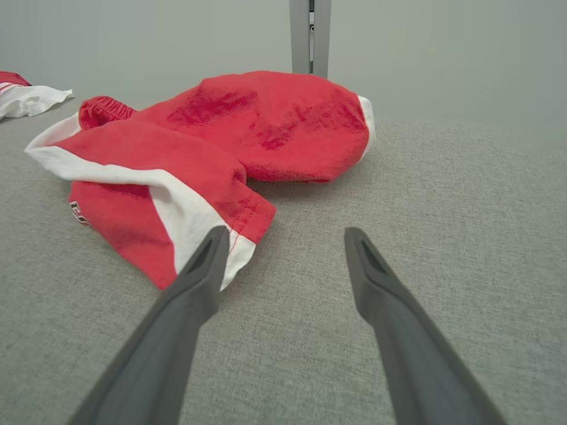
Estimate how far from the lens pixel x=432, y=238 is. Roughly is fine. roughly 0.19 metres
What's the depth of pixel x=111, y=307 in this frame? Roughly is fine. roughly 0.17 metres
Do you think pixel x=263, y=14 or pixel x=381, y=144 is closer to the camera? pixel x=381, y=144
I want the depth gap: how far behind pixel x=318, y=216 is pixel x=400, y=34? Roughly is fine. roughly 0.32 metres
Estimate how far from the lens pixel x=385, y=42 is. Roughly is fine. roughly 0.55 metres
